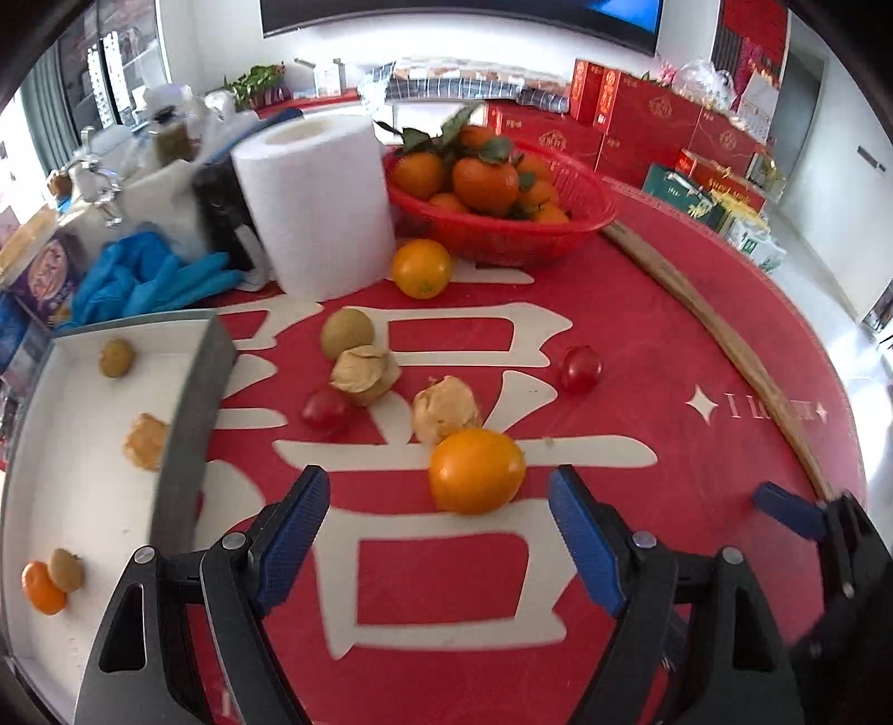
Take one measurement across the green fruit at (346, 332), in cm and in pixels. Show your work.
Actual size ≈ 2.8 cm
Edge pixels: (320, 341), (374, 324)
Apparent size = √((374 - 320)² + (341 - 324)²) = 57 px
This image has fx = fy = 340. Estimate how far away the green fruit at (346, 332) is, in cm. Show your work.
Depth = focal length × actual size / apparent size = 340 × 2.8 / 57 = 16.7 cm
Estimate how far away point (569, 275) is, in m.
0.22
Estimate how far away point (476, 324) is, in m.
0.19
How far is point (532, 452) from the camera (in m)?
0.15
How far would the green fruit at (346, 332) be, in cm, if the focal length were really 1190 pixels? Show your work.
Depth = focal length × actual size / apparent size = 1190 × 2.8 / 57 = 58.5 cm
